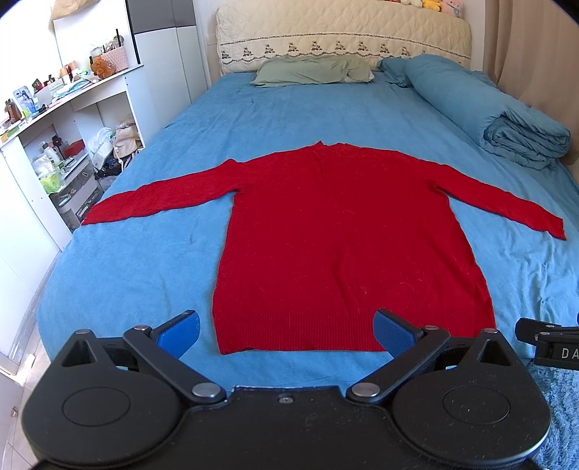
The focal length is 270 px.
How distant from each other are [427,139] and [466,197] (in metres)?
0.316

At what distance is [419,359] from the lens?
0.236 feet

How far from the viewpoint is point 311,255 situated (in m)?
0.412

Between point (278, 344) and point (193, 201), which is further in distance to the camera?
point (193, 201)

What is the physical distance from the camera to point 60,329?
13.17 inches

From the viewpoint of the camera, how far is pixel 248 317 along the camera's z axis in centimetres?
34.7

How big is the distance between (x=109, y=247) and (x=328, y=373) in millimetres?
468

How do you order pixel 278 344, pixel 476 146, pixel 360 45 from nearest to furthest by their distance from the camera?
pixel 278 344 → pixel 476 146 → pixel 360 45

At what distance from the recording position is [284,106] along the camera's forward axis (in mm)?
941

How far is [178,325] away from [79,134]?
139.2cm

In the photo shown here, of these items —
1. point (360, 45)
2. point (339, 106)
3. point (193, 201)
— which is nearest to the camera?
point (193, 201)

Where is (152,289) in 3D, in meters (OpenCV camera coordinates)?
(-0.212, 0.061, 0.390)

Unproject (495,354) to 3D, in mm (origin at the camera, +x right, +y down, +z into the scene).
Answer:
(76, 38, 70)

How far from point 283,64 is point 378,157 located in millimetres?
1025

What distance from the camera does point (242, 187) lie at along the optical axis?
0.551 meters

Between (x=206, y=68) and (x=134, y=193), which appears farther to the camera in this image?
(x=206, y=68)

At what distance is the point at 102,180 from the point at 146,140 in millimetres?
349

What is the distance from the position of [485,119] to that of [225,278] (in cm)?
86.5

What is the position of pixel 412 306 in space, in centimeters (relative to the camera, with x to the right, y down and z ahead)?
(17.5, 7.8, 33.9)

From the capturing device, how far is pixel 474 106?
2.086 ft

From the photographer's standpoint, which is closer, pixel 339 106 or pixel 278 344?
pixel 278 344

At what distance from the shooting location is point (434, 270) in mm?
376

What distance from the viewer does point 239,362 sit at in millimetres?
308
